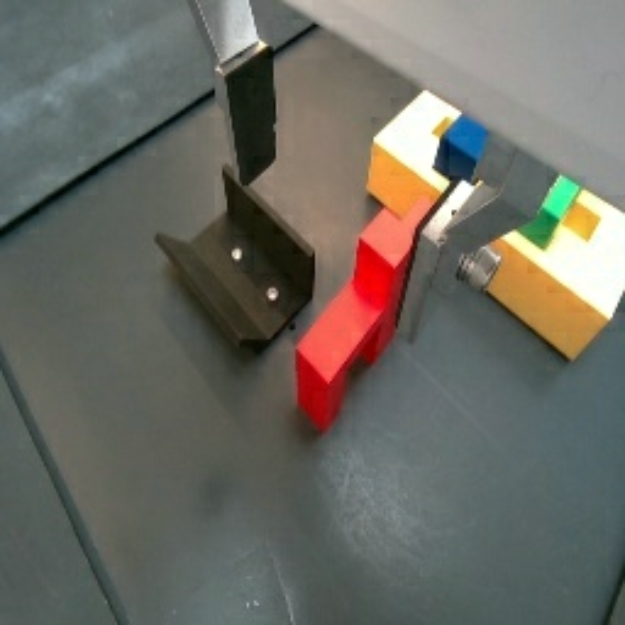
camera distance: the yellow board seen at (518, 245) less than the spot at pixel (106, 142)?
A. No B. Yes
B
camera distance: the fixture seen at (240, 274) less than the spot at pixel (20, 511)?
A. Yes B. No
B
camera distance: the spot at pixel (333, 352) less than the spot at pixel (338, 45)?
A. Yes B. No
A
camera distance: the spot at pixel (64, 289) less than the spot at pixel (552, 491)?
A. Yes B. No
B
How far does the camera sit from the spot at pixel (186, 577)?
A. 259 millimeters B. 720 millimeters C. 155 millimeters D. 432 millimeters
A
